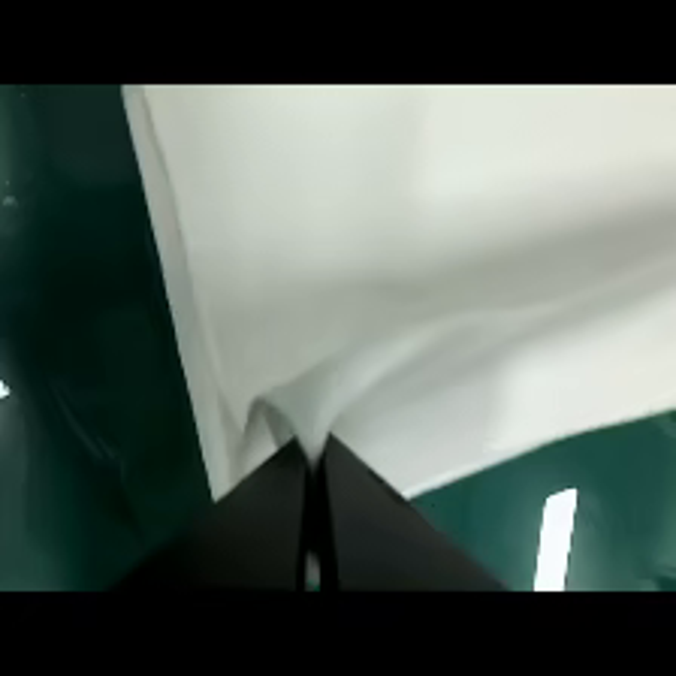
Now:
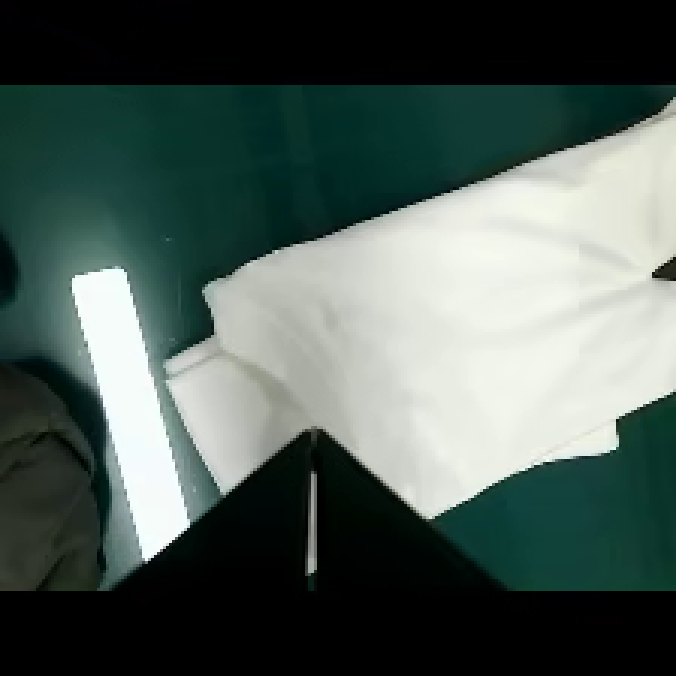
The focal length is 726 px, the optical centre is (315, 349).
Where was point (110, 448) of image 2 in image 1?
out of view
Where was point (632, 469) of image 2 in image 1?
out of view
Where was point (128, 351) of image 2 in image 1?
out of view
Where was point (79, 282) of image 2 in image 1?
out of view
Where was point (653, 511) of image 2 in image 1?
out of view
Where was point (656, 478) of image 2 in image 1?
out of view
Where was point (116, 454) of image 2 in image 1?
out of view
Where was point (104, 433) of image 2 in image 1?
out of view
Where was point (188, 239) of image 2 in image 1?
out of view
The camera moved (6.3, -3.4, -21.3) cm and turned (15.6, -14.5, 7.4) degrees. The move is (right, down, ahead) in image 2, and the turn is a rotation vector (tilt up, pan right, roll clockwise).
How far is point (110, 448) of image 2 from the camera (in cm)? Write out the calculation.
Same point in image 1: out of view, so can't triangulate
Depth by eye: about 42.8 cm
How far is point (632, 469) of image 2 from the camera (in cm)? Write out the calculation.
Same point in image 1: out of view, so can't triangulate
Depth by eye: about 52.7 cm
